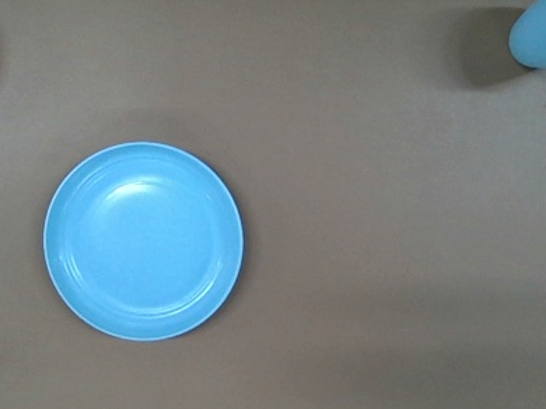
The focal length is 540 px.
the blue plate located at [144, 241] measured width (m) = 0.20
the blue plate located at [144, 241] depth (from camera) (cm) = 56
